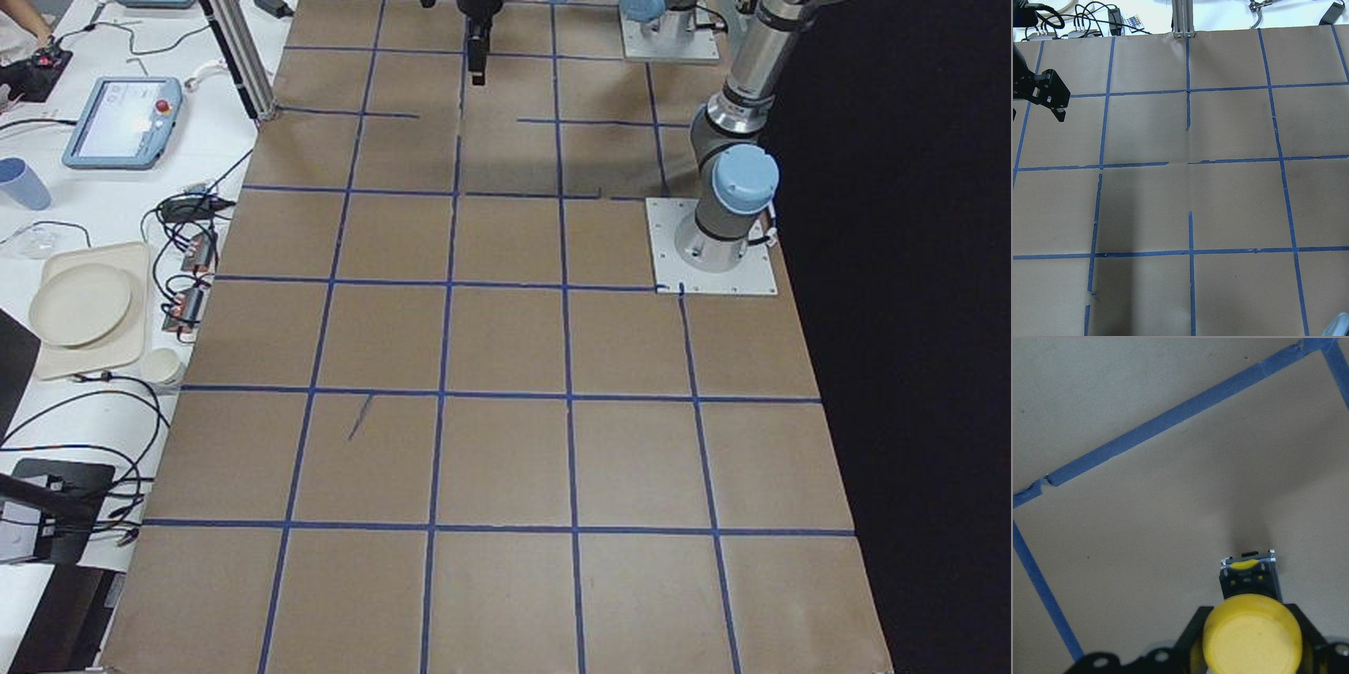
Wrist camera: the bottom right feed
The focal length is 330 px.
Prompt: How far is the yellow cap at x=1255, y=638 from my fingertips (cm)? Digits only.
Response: 2.5

